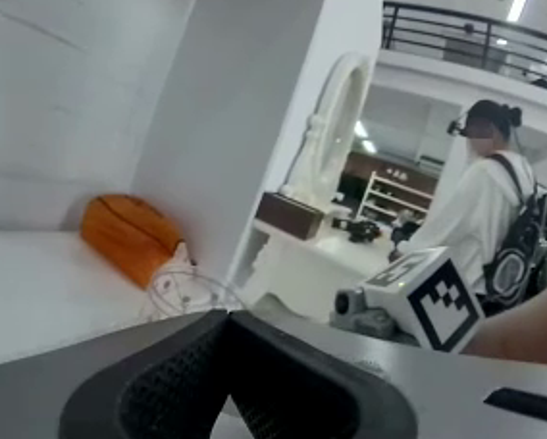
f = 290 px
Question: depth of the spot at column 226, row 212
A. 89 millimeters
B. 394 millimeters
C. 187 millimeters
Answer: B

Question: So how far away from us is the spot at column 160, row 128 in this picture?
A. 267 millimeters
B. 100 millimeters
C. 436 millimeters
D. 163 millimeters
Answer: C

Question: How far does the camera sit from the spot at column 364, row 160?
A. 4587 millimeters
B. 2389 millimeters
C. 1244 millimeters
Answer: A

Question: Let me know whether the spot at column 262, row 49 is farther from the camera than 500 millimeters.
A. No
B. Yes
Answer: A

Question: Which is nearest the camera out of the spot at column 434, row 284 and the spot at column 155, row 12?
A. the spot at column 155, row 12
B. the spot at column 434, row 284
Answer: B

